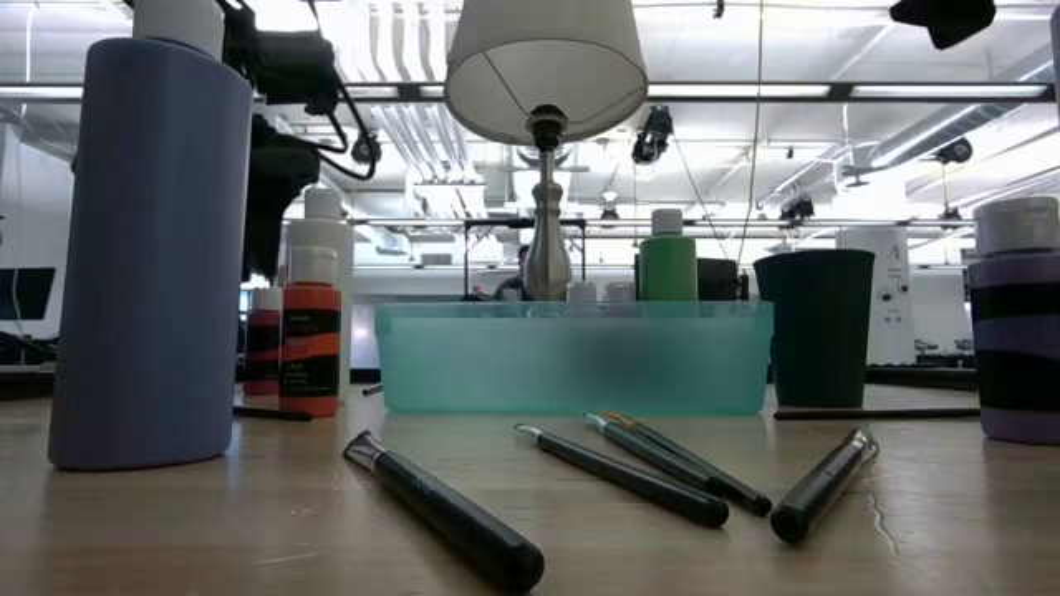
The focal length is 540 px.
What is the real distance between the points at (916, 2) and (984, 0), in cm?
7.4
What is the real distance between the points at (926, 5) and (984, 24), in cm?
6.4
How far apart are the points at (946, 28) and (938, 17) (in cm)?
2.2
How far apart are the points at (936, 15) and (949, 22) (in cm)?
1.3
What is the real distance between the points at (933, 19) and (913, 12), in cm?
1.8
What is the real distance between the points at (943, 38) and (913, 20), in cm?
8.0
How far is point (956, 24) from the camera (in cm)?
42.3
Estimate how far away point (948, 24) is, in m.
0.42
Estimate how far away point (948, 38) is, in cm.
45.7
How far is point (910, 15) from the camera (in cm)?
41.3
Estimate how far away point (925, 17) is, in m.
0.41
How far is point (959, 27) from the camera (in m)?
0.43
